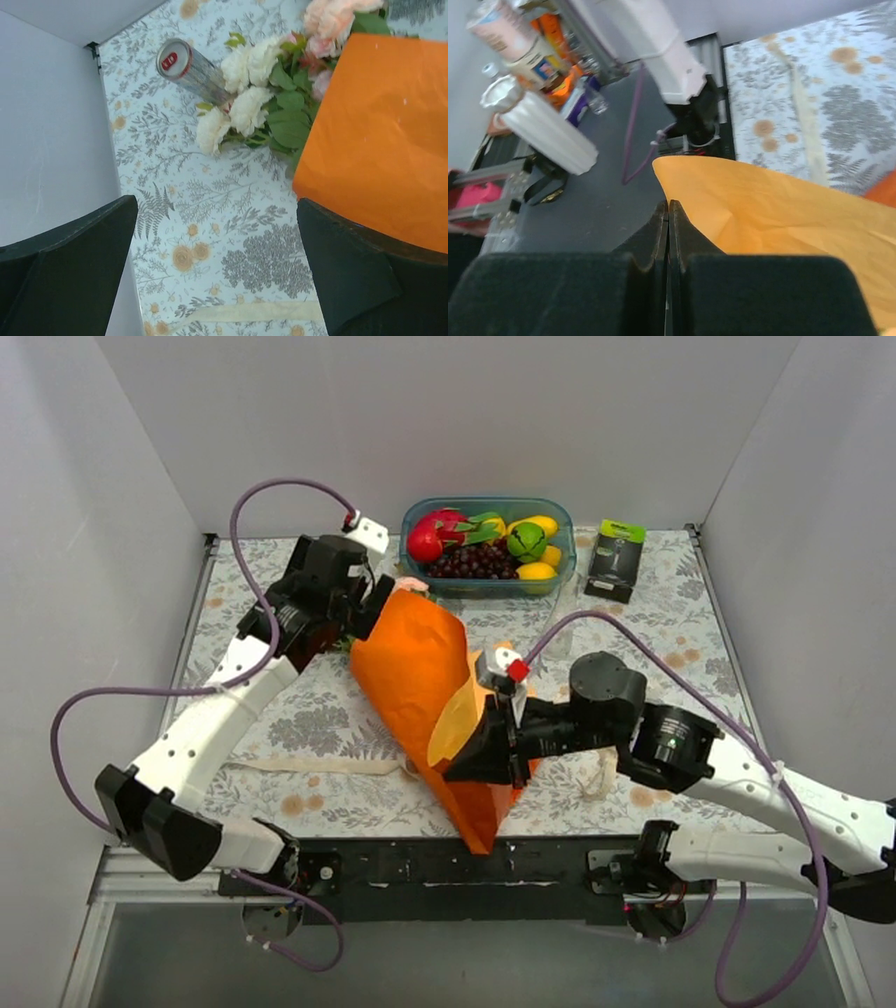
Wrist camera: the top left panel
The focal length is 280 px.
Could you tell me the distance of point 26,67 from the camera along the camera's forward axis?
499 millimetres

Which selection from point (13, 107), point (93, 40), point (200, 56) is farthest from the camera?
point (93, 40)

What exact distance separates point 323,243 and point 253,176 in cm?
31.8

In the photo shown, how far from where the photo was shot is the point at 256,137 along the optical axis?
1.356ft

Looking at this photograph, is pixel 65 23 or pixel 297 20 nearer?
pixel 297 20

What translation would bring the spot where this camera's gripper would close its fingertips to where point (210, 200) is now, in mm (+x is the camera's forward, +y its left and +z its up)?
(313, 12, -32)

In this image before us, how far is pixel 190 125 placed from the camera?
487mm

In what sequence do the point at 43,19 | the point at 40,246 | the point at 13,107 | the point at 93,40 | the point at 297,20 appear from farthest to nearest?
the point at 93,40, the point at 43,19, the point at 13,107, the point at 297,20, the point at 40,246

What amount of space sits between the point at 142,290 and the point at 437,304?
1.783 ft

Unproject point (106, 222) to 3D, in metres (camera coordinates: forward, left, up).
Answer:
(0.110, 0.045, -0.021)

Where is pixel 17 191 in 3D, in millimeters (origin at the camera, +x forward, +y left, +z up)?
(429, 319, -32)

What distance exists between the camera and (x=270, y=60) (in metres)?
0.359

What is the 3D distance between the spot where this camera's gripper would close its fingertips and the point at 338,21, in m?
0.256

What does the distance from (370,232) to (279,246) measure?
32.7 centimetres

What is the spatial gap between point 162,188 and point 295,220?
0.246 metres

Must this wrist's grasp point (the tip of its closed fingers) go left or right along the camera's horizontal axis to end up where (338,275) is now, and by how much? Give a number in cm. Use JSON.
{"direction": "right", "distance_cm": 4.5}

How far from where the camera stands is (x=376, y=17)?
0.279 metres

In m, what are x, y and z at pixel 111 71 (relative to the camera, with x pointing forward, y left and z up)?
(0.585, 0.229, 0.212)

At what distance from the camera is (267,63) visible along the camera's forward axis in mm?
362

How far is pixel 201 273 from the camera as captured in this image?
0.464 meters

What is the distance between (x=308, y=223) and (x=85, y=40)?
0.669 m

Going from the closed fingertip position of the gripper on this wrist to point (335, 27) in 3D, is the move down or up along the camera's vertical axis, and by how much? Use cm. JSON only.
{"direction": "up", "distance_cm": 17.1}

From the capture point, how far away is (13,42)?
1.612 ft

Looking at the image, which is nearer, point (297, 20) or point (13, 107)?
point (297, 20)

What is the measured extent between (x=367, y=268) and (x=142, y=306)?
53.3cm

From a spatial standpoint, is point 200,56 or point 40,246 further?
point 200,56

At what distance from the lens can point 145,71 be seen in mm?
540
